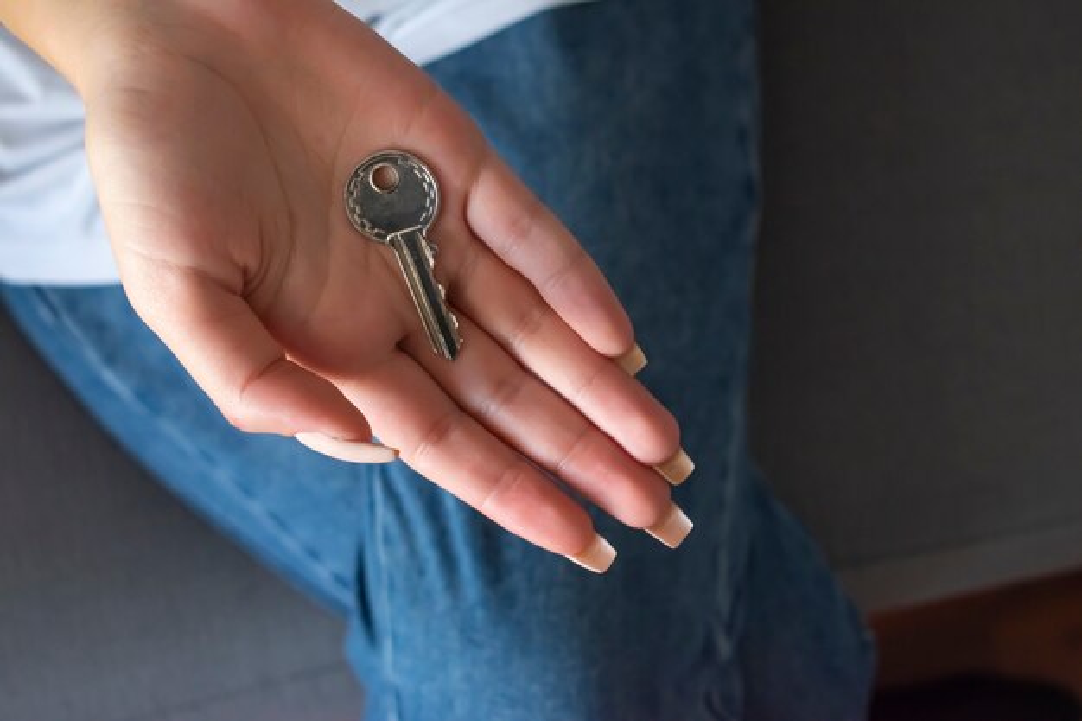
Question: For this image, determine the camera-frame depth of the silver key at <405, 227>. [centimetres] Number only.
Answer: 44

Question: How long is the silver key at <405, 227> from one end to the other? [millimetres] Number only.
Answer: 53

